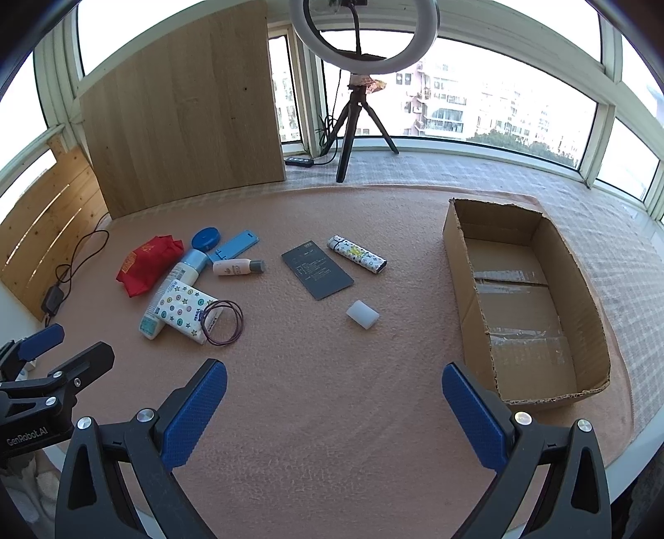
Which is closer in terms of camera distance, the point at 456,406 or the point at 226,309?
the point at 456,406

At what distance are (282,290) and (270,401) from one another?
0.14m

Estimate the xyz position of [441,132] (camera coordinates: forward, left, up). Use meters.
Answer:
(0.522, -0.277, 0.398)

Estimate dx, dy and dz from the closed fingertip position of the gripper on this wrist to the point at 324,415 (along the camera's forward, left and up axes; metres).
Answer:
(0.086, 0.009, -0.081)

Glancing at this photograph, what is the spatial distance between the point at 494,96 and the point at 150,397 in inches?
35.46

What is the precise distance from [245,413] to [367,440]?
11.8 centimetres

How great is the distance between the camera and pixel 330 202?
415 millimetres

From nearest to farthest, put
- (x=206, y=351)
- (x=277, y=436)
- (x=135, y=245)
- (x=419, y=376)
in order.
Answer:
1. (x=277, y=436)
2. (x=419, y=376)
3. (x=206, y=351)
4. (x=135, y=245)

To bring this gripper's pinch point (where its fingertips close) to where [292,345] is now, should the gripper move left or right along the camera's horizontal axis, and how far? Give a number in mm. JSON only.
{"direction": "left", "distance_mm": 44}

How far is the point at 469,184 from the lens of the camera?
0.44 meters

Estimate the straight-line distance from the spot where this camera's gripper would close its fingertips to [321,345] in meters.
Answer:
0.13

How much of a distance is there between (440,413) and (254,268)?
27.3cm

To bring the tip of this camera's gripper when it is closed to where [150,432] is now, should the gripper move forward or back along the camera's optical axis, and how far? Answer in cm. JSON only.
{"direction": "back", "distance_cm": 7.5}

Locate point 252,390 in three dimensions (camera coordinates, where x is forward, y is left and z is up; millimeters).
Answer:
(234, 81, -104)

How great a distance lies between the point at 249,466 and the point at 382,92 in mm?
708

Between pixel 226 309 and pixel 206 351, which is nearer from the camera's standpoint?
pixel 206 351

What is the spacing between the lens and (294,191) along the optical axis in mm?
443

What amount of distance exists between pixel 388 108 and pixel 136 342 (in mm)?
686

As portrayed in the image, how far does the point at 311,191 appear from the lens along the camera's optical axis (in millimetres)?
440

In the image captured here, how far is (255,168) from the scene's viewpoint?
46.3 cm

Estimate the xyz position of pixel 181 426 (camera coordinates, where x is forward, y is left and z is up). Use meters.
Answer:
(0.064, 0.049, -0.045)

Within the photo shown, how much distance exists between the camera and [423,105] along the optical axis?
18.81 inches

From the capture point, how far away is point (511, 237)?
1.024ft

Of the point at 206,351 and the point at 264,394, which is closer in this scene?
the point at 264,394

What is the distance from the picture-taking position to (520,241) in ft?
1.02

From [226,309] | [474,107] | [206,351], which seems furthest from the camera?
[474,107]

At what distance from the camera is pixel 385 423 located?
0.673 feet
